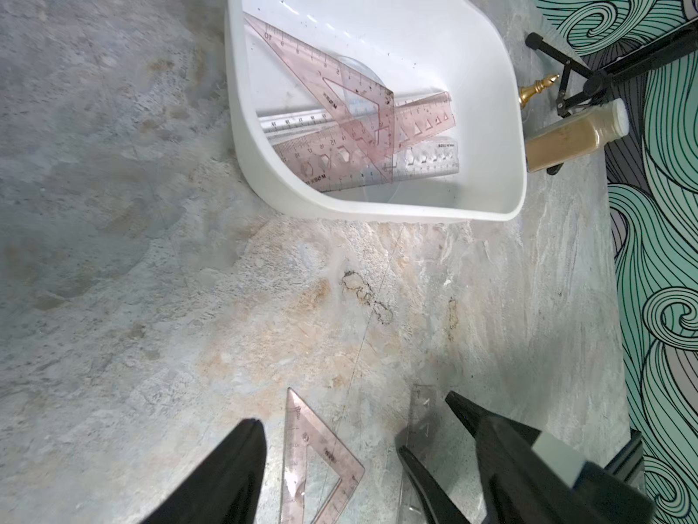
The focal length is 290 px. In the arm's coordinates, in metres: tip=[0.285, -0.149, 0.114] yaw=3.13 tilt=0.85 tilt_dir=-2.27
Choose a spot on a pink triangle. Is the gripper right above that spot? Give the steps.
Pink triangle: pixel (315, 467)
Going straight down, the gripper lands at: (269, 378)
Gap right in the image ≈ 0.034 m
Gap up in the image ≈ -0.058 m
Image right, in the arm's axes = (cos(yaw), sin(yaw)) = (cos(3.13), sin(3.13)) = (-1.000, 0.012)
Image up, in the arm's axes = (-sin(yaw), cos(yaw)) = (-0.012, -1.000)
Move = gap right × image right + gap up × image up = 0.034 × (-1.000, 0.012) + (-0.058) × (-0.012, -1.000) = (-0.033, 0.058) m
New position = tip + move = (0.285, -0.149) + (-0.033, 0.058) = (0.252, -0.091) m
Distance to move = √((-0.033)² + 0.058²) = 0.067 m
Lined up (within 0.02 m)? 0.067 ≥ 0.02, so no
